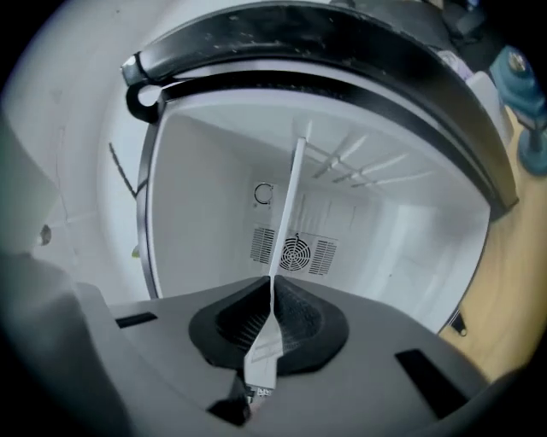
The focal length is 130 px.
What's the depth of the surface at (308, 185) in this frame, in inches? About 10.1 in.
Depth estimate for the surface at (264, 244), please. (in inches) Its depth is about 11.4 in.
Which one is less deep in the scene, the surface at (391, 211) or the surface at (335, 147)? The surface at (335, 147) is the nearer one.
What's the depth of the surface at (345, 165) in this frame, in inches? The depth is 5.3 in.
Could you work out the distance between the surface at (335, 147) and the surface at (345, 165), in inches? approx 1.4 in
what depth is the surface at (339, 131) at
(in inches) The surface at (339, 131) sits about 3.0 in away.
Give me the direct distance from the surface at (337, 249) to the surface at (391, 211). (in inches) It's about 6.4 in.
